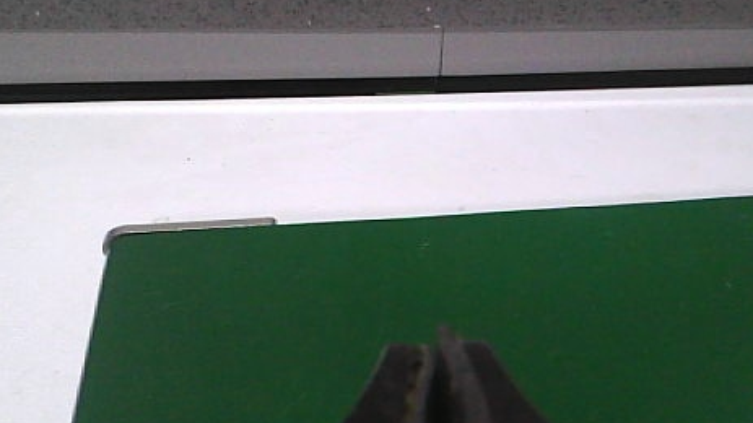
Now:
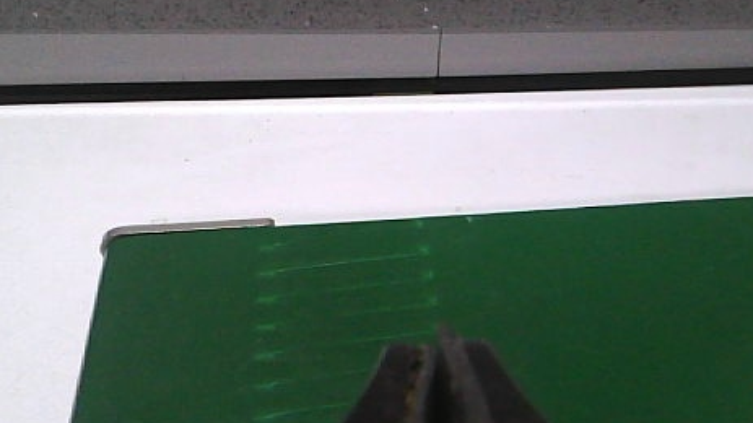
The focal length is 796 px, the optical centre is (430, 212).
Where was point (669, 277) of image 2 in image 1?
[672, 277]
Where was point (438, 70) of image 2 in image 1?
[440, 70]
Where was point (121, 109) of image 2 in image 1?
[122, 108]
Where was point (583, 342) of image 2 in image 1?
[586, 342]
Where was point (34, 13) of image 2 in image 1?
[36, 12]
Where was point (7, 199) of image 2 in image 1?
[9, 198]
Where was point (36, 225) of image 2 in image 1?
[38, 224]
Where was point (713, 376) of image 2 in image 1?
[716, 376]
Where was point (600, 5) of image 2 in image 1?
[603, 4]
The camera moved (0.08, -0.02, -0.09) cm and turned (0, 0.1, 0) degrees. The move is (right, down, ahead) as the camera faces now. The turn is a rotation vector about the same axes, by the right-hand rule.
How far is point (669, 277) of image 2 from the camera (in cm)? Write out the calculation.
Same point in image 1: (672, 277)
Lens distortion: small
With the camera's turn undone = (672, 277) rotated by (0, -0.1, 0) degrees = (670, 277)
Shift in x = 670 − 669 = 1 px, too small to triangulate
Estimated depth ≈ 37.5 cm
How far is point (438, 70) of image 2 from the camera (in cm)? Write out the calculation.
Same point in image 1: (440, 70)
Lens distortion: small
With the camera's turn undone = (440, 70) rotated by (0, -0.1, 0) degrees = (439, 70)
Shift in x = 439 − 438 = 1 px, too small to triangulate
Estimated depth ≈ 57.5 cm
